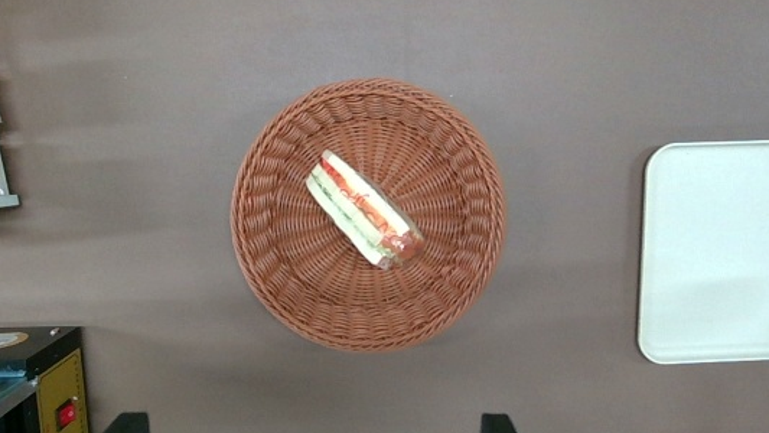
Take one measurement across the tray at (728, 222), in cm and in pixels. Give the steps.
Physical size ≈ 25.2 cm
Edges: (728, 143), (728, 360)
Size in the image = 360 − 143 = 217 px
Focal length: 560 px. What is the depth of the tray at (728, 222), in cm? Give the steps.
Depth = focal length × physical size / size in the image = 560 × 25.2 / 217 = 65.0 cm
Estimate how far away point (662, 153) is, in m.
0.61
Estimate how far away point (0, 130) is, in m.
0.60
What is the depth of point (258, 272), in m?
0.58
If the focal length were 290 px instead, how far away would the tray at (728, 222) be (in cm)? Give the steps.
Depth = focal length × physical size / size in the image = 290 × 25.2 / 217 = 33.7 cm
